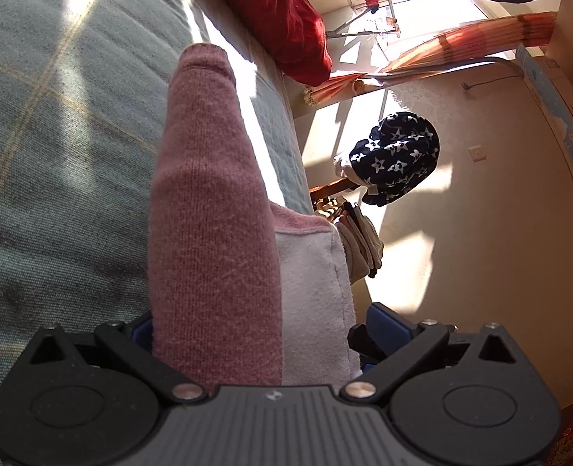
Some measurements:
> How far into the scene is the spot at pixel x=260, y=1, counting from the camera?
approx. 0.530 meters
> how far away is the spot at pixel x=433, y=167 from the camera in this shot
approx. 1.107 meters
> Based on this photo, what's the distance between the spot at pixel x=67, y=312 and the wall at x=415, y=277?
approx. 1.602 meters
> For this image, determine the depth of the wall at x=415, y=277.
approx. 1.482 meters
